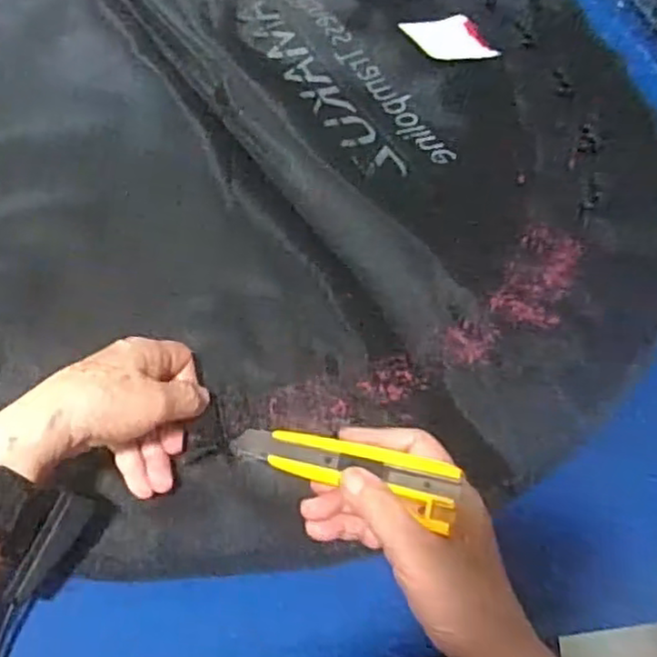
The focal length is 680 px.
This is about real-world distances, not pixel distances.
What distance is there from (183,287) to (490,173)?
12.62 inches

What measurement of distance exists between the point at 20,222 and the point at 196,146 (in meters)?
0.189

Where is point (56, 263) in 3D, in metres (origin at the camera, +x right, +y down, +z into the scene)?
(-0.227, -0.054, 0.537)

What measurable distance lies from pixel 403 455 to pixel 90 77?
51.5 centimetres

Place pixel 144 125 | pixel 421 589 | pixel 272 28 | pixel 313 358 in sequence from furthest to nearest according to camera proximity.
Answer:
pixel 272 28, pixel 144 125, pixel 313 358, pixel 421 589

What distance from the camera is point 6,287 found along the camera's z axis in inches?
20.46

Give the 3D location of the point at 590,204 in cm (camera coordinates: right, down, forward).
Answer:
(23.1, -11.6, 66.7)

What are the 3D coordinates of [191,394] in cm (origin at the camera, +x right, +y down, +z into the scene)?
(-9.4, 4.4, 45.3)

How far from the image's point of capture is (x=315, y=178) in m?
0.642

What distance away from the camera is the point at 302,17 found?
2.511 ft

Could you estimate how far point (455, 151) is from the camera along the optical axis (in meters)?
0.689

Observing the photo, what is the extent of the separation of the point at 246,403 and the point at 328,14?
50.2cm

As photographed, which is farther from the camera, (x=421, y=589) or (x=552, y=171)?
(x=552, y=171)

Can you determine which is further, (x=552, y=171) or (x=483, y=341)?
(x=552, y=171)

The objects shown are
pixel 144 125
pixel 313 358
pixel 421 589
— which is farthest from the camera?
pixel 144 125

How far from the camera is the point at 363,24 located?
77.7cm

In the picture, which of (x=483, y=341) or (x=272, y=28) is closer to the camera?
(x=483, y=341)

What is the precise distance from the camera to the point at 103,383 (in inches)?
15.75

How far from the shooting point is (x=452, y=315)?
57.6 centimetres

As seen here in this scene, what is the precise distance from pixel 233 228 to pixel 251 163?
0.266 feet

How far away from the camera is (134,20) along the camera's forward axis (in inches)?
29.07

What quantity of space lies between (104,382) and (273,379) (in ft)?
0.496

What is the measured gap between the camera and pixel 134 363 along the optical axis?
0.422m
